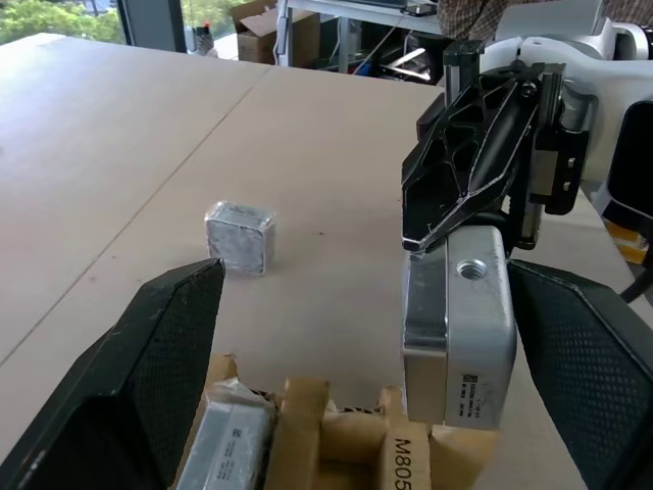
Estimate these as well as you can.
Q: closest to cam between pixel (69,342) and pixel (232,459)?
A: pixel (232,459)
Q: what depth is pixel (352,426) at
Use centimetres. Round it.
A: 16
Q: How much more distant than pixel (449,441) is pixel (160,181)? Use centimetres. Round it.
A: 18
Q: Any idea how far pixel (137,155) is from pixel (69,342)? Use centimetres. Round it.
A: 20
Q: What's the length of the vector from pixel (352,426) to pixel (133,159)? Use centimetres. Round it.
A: 31
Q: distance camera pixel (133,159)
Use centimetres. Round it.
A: 36
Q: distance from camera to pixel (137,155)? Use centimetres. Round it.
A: 37
